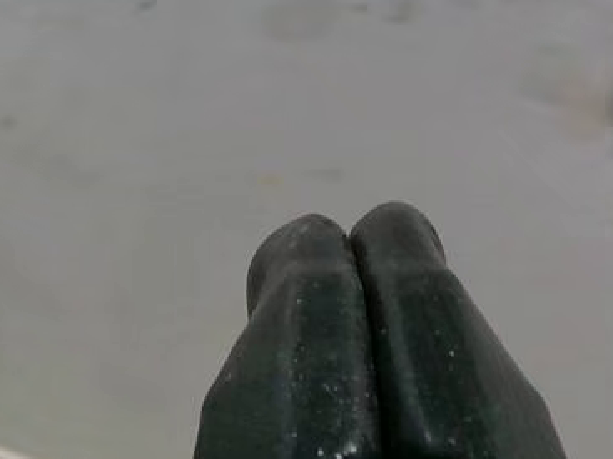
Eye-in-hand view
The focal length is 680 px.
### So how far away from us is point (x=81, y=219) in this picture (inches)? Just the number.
32.0

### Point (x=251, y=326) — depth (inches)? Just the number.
2.8

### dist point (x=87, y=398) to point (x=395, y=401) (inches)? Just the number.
36.1

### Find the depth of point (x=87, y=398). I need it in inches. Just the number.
35.5

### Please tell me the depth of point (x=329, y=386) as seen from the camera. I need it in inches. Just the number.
2.4

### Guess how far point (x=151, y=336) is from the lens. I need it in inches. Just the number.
32.9

